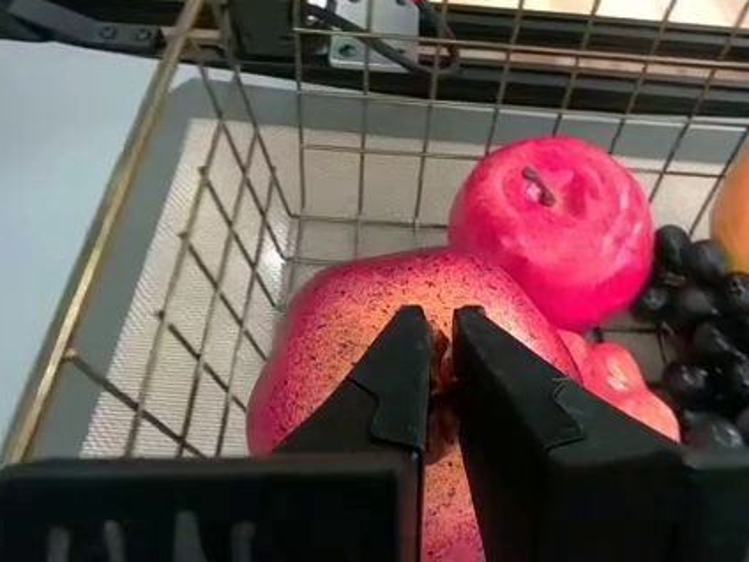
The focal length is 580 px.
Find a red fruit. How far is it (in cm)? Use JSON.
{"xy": [550, 211], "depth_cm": 19.0}
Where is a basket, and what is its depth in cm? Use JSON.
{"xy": [287, 175], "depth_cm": 27.8}
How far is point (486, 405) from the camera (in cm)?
7.7
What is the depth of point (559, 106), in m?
0.316
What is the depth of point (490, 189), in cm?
19.6
